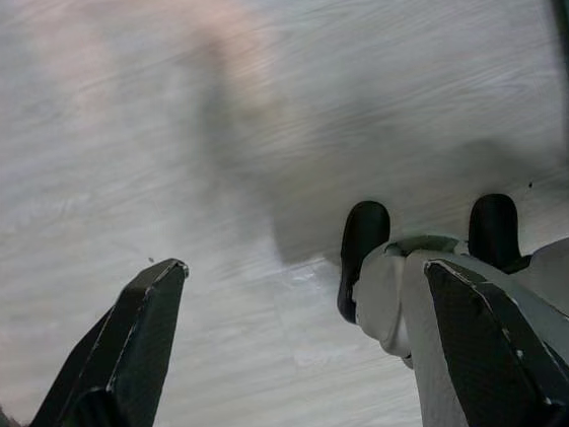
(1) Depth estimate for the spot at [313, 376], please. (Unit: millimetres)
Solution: about 707 millimetres
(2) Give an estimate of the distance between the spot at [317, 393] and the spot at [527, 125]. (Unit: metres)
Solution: about 0.55 metres
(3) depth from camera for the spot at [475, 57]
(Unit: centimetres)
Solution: about 62 centimetres
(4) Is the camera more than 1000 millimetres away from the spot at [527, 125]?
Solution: no
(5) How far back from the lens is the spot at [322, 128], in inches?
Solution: about 25 inches
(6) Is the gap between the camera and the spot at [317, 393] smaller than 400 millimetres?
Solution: no
